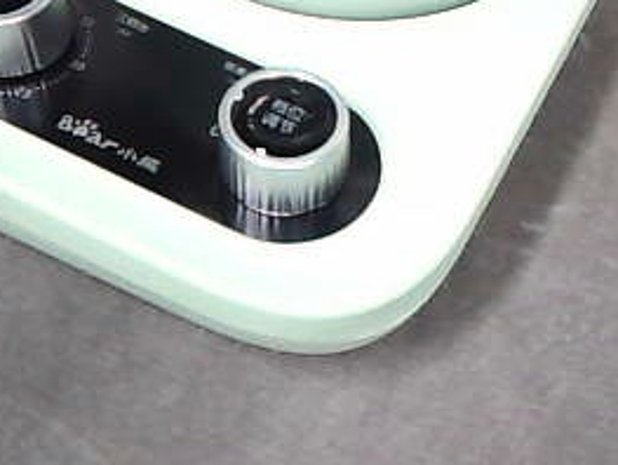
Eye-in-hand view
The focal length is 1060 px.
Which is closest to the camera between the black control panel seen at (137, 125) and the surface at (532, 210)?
The black control panel seen at (137, 125)
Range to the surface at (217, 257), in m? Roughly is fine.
Roughly 0.27 metres
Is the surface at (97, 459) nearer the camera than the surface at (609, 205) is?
Yes
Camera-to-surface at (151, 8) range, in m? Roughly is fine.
Roughly 0.31 metres
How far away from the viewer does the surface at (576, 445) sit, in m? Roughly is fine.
Roughly 0.30 metres
